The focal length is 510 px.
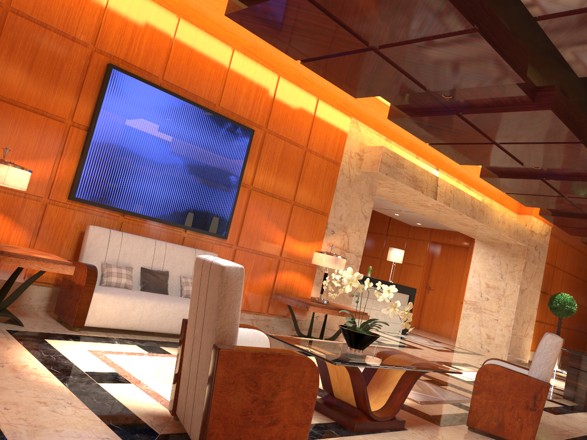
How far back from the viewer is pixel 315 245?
7.57 meters

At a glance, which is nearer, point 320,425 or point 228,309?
point 228,309

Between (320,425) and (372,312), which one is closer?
(320,425)

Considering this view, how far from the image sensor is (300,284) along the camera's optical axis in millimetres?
7413

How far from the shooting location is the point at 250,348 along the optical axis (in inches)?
96.4

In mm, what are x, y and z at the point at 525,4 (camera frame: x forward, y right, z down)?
(3764, 1718, -1445)

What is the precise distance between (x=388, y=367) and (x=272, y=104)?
421 cm

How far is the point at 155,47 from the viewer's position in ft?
18.4

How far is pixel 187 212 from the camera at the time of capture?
5964 millimetres

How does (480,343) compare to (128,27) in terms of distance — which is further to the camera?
(480,343)

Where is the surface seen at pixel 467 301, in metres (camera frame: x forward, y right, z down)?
(12.80, 4.38, 2.57)

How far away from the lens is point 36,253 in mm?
4363

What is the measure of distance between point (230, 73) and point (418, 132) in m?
2.83

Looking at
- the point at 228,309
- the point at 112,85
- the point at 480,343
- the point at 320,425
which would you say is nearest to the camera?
the point at 228,309

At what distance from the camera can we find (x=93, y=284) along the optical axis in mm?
4553

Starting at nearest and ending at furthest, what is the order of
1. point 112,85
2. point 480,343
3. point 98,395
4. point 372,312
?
point 98,395
point 112,85
point 372,312
point 480,343

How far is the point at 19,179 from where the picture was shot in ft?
13.3

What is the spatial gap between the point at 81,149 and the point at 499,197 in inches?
375

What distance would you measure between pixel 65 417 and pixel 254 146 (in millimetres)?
4488

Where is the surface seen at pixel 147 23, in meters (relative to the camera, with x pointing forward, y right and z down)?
(5.51, -1.58, -1.92)

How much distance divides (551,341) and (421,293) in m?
11.3

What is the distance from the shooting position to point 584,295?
16368mm

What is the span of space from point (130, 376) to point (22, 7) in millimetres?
3475
